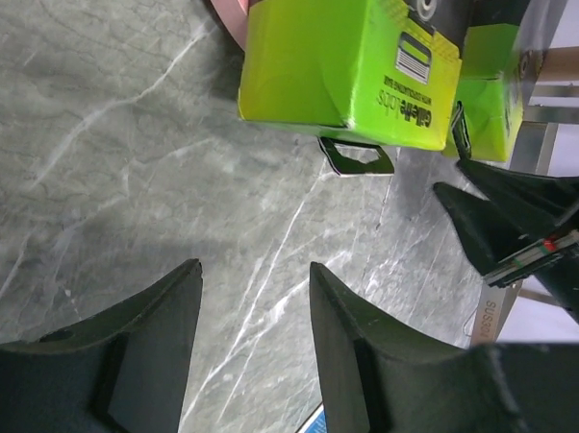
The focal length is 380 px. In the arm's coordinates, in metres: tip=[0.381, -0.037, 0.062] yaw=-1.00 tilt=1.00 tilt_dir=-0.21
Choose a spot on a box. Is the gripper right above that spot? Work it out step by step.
Box: at (355, 66)
Going straight down, the gripper lands at: (177, 242)
Gap right in the picture ≈ 0.012 m
Gap up in the picture ≈ 0.073 m
Picture right, in the arm's axes = (cos(yaw), sin(yaw)) = (cos(-1.00), sin(-1.00)) = (0.540, -0.841)
Picture up, in the arm's axes = (-sin(yaw), cos(yaw)) = (0.841, 0.540)
Move = gap right × picture right + gap up × picture up = 0.012 × (0.540, -0.841) + 0.073 × (0.841, 0.540) = (0.068, 0.029) m
Target = tip + move = (0.381, -0.037) + (0.068, 0.029) = (0.449, -0.008) m
Length of the move = √(0.068² + 0.029²) = 0.074 m
Lined up (within 0.02 m)? 0.074 ≥ 0.02, so no
